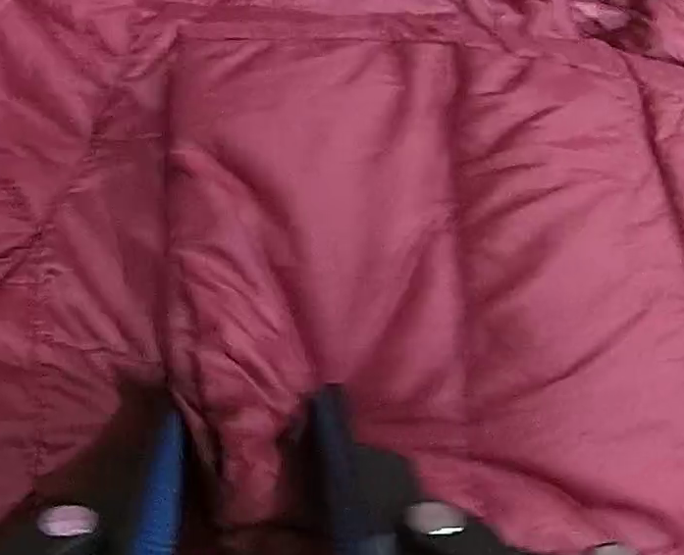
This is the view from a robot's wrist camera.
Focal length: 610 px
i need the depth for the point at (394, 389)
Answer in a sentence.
Along the camera's viewing axis, the point at (394, 389) is 5.0 inches out.
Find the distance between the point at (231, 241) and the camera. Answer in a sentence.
The point at (231, 241) lies at roughly 5.0 inches from the camera.
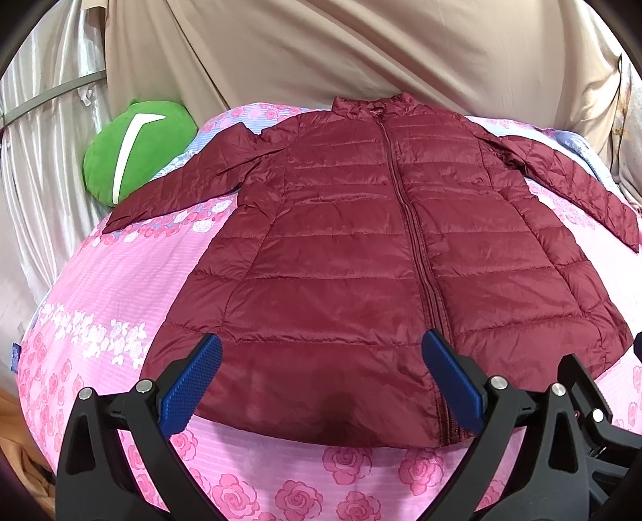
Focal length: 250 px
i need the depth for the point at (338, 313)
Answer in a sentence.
Along the camera's viewing axis, the point at (338, 313) is 9.6 inches out.
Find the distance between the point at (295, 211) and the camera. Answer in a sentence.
The point at (295, 211) lies at roughly 15.3 inches from the camera.
